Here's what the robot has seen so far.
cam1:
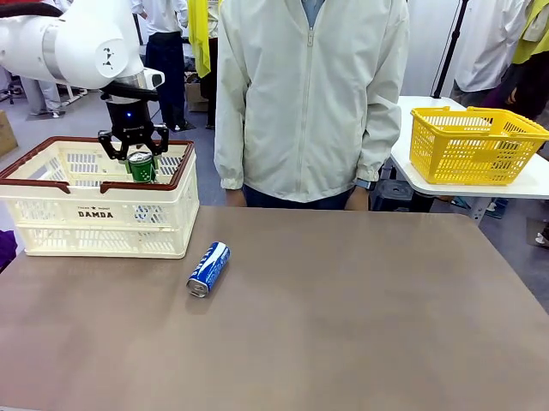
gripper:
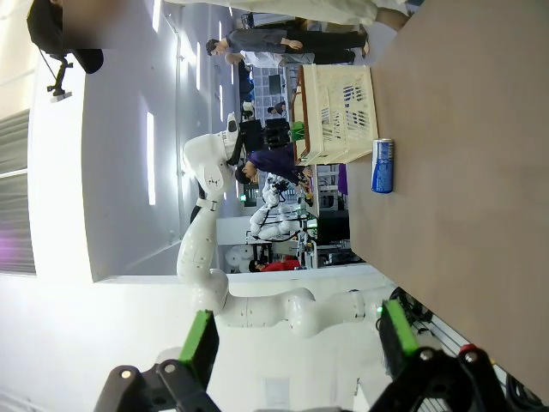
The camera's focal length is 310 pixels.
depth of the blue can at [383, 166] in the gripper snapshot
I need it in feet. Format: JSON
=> {"value_ft": 2.3}
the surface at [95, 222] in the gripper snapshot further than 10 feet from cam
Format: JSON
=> {"value": false}
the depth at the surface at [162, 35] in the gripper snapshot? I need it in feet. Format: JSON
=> {"value_ft": 11.1}
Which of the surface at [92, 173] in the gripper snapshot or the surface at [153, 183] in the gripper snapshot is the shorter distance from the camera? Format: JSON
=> {"value": "surface at [92, 173] in the gripper snapshot"}
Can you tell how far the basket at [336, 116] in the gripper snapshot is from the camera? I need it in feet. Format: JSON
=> {"value_ft": 2.6}
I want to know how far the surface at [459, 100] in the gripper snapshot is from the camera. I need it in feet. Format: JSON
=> {"value_ft": 1.4}
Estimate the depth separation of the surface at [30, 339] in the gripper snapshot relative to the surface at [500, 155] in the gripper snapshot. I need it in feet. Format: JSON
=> {"value_ft": 5.2}
